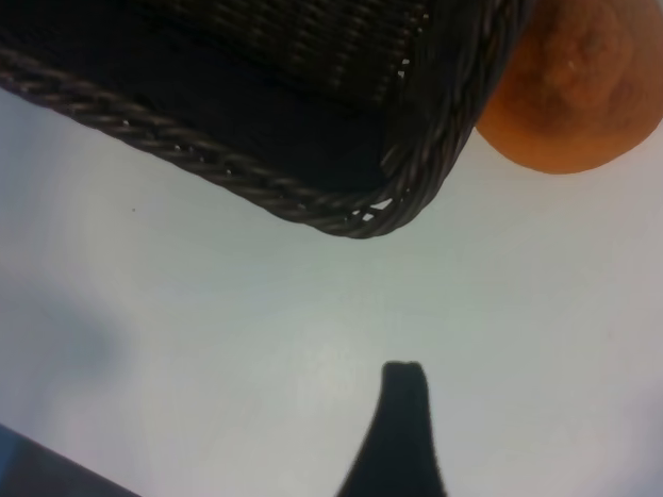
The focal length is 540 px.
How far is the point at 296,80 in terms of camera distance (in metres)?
0.259

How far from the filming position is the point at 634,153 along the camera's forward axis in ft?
0.845

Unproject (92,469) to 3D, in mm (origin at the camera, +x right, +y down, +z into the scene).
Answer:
(-130, 120, 305)

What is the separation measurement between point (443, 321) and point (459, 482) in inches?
3.19

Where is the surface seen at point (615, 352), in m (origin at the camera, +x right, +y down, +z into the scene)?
(0.137, 0.050, 0.266)

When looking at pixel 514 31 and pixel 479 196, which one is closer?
pixel 514 31

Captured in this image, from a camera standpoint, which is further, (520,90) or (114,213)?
(114,213)

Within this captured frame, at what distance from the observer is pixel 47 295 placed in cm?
30.2

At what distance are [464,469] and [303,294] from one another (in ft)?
0.391

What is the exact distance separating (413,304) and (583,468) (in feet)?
0.374

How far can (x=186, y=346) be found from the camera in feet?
0.965

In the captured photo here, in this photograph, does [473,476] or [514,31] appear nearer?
[514,31]

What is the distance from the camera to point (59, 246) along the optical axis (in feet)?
0.982

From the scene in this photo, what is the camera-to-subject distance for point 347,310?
282 mm

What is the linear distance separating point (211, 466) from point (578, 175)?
239 millimetres

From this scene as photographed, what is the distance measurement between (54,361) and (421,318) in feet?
0.656

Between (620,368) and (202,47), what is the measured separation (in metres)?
0.253

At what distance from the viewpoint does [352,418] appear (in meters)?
0.285

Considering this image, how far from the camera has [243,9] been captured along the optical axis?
10.14 inches

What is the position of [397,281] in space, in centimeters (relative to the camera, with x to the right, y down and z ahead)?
(3.4, 1.7, 27.7)

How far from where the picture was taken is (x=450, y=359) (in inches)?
10.90
